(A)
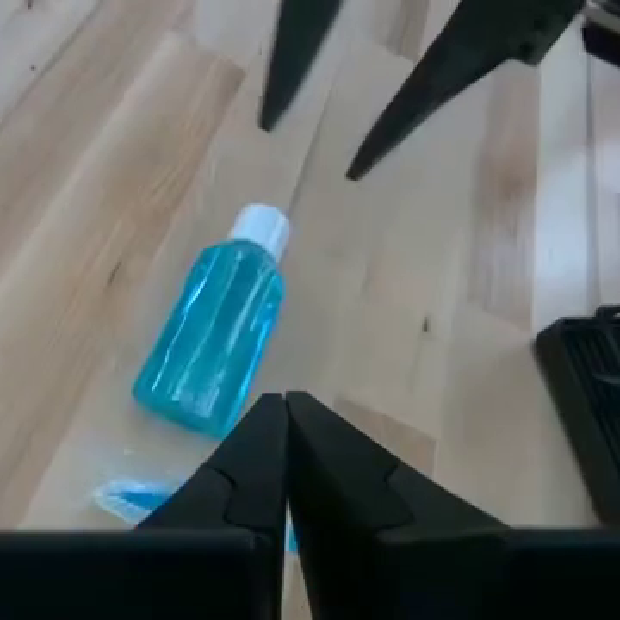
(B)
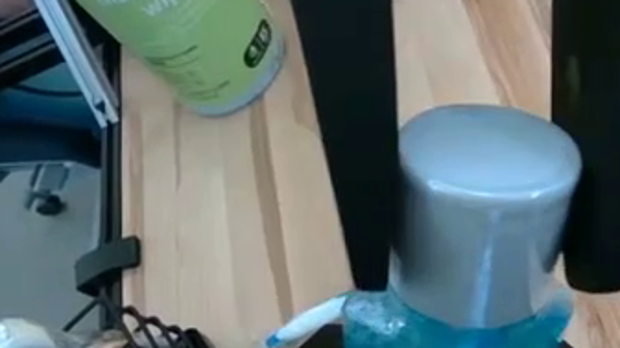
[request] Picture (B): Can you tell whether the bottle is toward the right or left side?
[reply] Right.
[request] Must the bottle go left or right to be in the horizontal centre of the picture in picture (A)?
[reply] Right.
